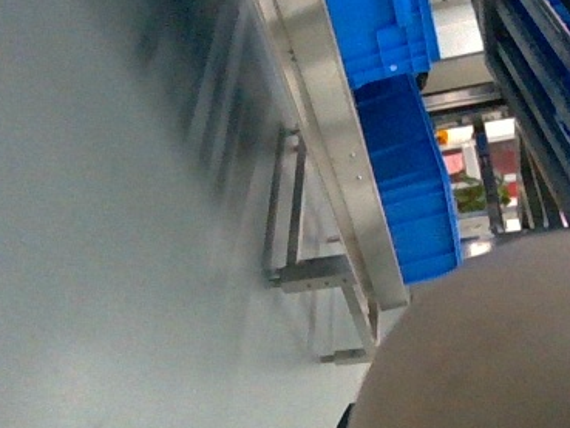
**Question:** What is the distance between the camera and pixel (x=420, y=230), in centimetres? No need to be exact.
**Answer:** Pixel (x=420, y=230) sits about 133 centimetres away.

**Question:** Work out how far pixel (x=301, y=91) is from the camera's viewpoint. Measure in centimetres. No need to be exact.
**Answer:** Estimated at 103 centimetres.

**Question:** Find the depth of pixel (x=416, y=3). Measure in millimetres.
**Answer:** Close to 995 millimetres.

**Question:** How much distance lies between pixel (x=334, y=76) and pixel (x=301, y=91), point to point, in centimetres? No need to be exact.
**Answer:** The distance is about 6 centimetres.

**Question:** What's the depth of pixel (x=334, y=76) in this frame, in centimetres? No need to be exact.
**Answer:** 100 centimetres.

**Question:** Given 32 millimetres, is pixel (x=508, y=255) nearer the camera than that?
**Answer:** No.

